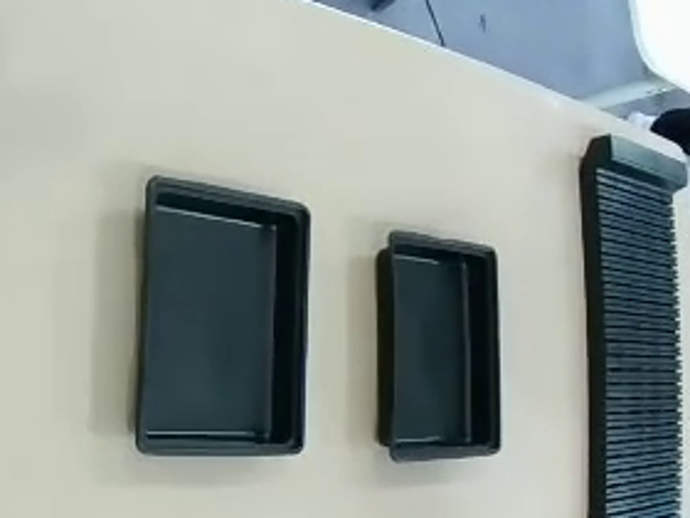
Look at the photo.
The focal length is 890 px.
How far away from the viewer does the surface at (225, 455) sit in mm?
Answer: 632
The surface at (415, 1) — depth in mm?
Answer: 2230
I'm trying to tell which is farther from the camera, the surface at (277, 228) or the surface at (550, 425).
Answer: surface at (550, 425)
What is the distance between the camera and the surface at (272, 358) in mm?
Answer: 667
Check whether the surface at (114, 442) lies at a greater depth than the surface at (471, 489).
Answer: no
